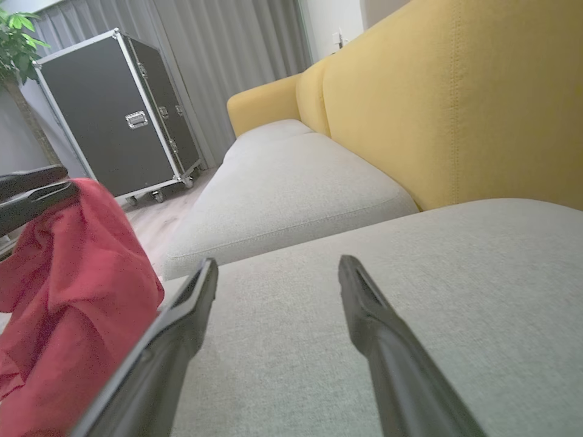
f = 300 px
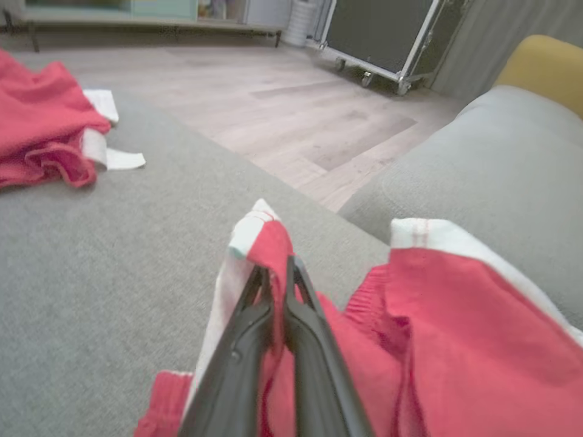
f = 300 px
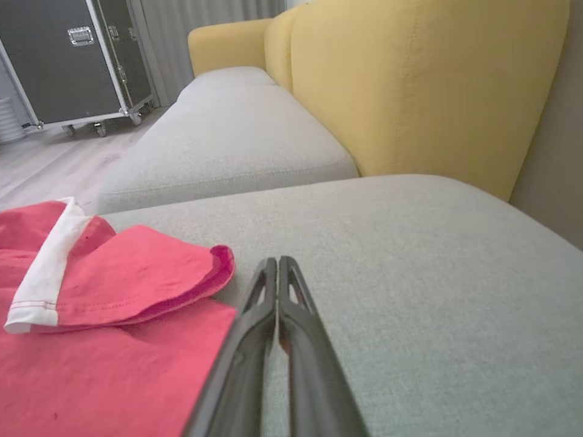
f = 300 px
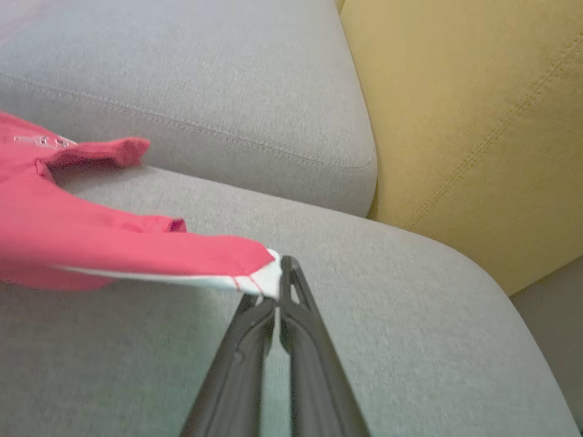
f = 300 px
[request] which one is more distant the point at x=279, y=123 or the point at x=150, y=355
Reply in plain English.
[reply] The point at x=279, y=123, by depth.
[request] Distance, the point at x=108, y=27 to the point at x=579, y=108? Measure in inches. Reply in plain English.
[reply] Around 22.4 inches, point to point.
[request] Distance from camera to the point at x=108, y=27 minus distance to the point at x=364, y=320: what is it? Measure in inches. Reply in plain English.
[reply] About 8.1 inches further away.
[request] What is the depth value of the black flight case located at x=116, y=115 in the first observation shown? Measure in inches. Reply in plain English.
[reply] It's roughly 91.3 inches from the lens.
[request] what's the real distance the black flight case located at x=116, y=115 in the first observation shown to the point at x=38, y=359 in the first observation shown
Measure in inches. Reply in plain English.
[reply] About 103.1 inches apart.
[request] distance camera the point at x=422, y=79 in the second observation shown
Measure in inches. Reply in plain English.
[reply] About 112.7 inches.
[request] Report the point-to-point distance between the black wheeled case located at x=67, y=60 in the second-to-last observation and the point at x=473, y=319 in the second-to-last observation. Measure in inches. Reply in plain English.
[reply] Just about 109.6 inches.
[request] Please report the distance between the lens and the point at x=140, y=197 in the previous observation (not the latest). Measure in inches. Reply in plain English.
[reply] 22.9 inches or so.
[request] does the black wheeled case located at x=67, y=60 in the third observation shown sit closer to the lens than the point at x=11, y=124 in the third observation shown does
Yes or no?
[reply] yes
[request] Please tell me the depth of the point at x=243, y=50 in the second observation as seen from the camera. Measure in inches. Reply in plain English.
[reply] Looks like 94.2 inches.
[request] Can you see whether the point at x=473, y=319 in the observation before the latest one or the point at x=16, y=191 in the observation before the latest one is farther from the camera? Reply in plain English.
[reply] The point at x=16, y=191 in the observation before the latest one is farther.
